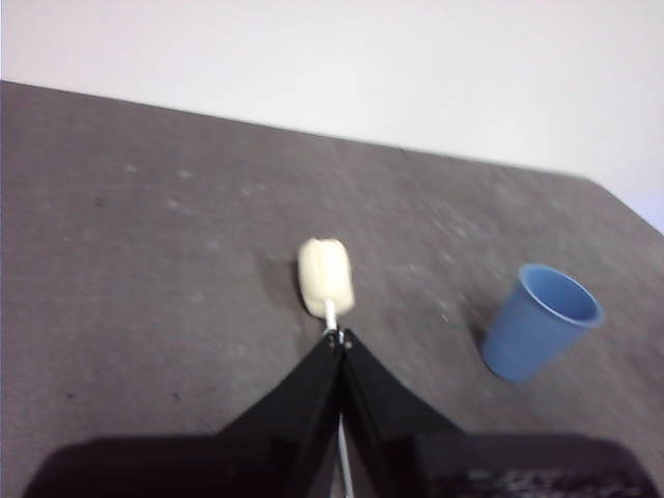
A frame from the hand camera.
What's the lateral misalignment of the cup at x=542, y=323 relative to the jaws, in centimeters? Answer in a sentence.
It's 18 cm right.
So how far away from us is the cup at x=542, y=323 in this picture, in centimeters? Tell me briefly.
About 42 cm from the camera.
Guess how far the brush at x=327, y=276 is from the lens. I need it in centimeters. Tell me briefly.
Roughly 46 cm from the viewpoint.
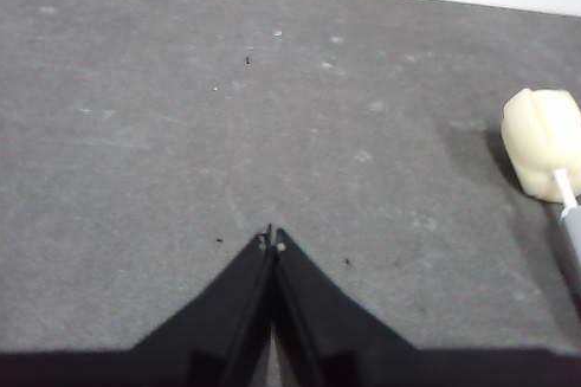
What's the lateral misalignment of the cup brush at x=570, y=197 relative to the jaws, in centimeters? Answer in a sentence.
It's 19 cm right.
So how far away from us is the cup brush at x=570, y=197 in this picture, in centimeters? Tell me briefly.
About 34 cm from the camera.
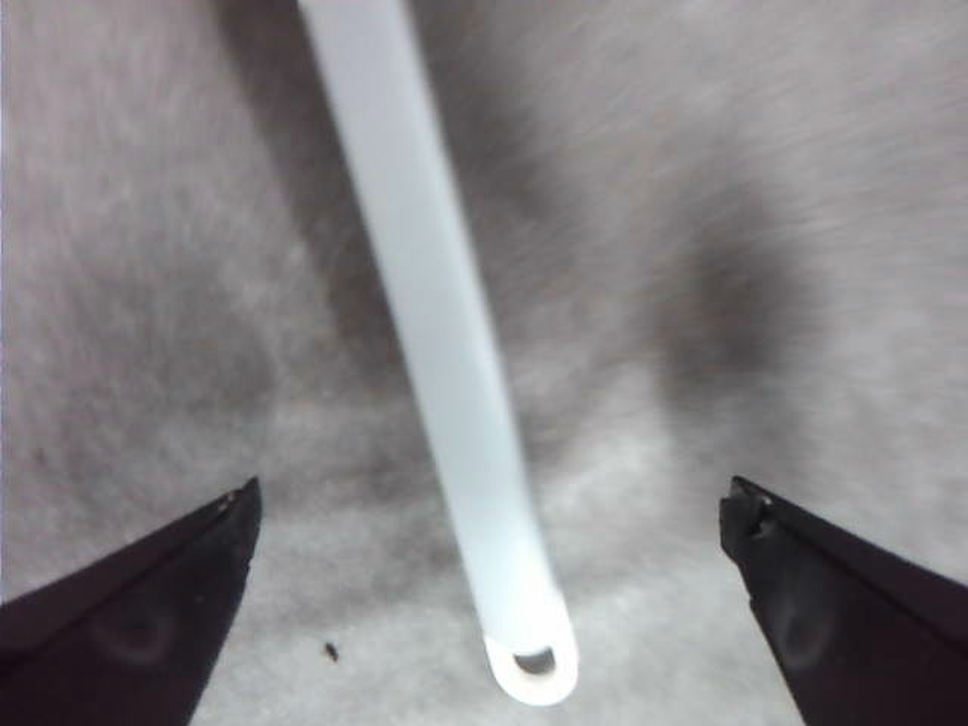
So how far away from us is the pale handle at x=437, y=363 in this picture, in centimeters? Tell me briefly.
About 15 cm from the camera.
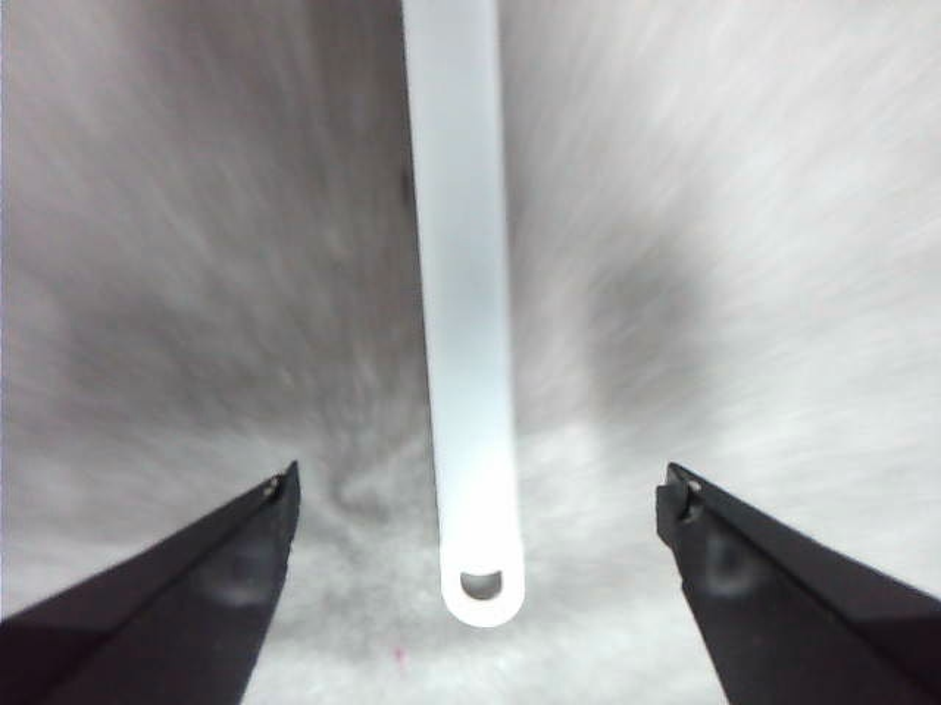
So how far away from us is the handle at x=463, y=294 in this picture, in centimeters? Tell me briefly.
About 15 cm from the camera.
